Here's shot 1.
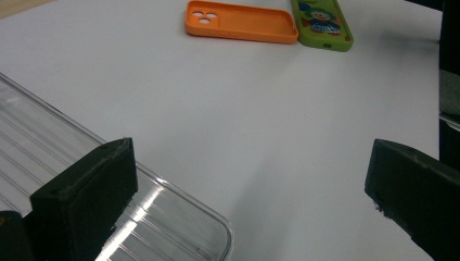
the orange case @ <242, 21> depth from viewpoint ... 0.339m
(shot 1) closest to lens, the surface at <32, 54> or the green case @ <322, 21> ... the surface at <32, 54>
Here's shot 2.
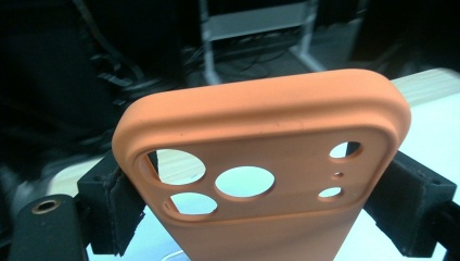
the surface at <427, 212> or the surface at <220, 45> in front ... the surface at <427, 212>
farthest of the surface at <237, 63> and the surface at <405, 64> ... the surface at <237, 63>
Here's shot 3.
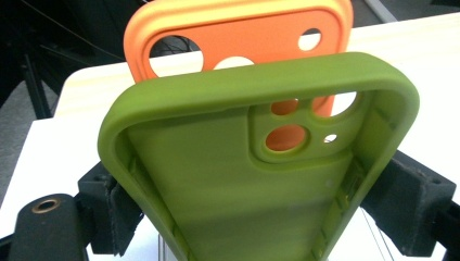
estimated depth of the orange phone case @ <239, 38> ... 0.071m
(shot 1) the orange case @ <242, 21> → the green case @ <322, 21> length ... 0.117m
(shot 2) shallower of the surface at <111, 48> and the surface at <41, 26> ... the surface at <41, 26>
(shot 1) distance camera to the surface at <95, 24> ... 0.299m
